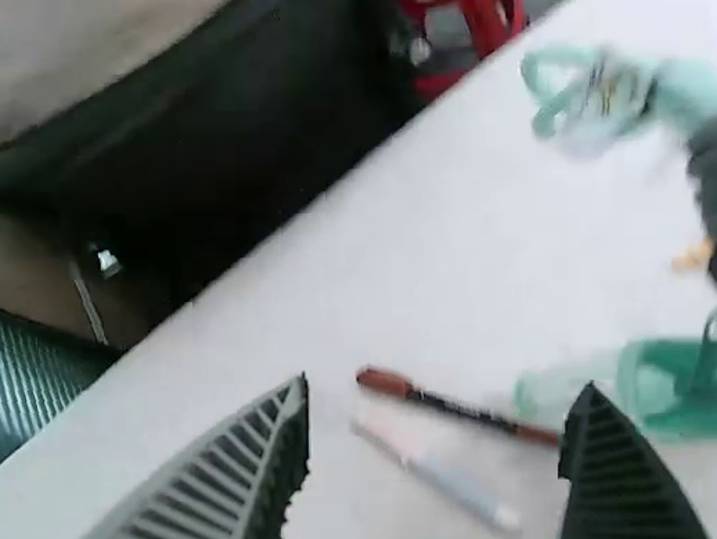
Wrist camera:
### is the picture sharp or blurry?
pretty blurry

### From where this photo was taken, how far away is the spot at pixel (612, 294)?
446 millimeters

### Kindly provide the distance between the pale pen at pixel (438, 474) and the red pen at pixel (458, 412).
46 millimeters

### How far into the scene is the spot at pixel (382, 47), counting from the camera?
703 millimeters

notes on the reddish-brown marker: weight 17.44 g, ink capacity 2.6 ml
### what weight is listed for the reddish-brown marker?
17.44 g

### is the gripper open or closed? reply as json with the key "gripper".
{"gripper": "open"}

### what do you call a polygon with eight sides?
a polygon with eight sides is called an octagon.

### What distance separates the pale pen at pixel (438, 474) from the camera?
425 millimeters

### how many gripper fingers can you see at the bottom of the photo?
there are two gripper fingers in view.

